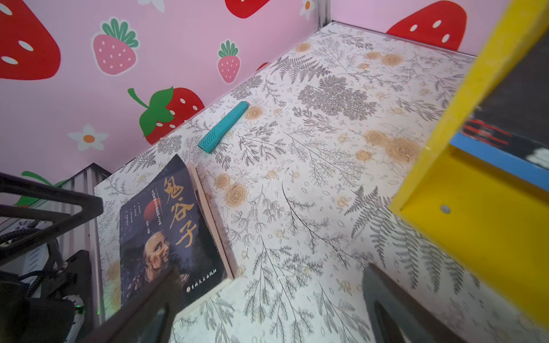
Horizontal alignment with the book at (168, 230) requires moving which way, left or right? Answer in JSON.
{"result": "left"}
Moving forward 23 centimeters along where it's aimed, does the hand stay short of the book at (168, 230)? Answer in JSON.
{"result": false}
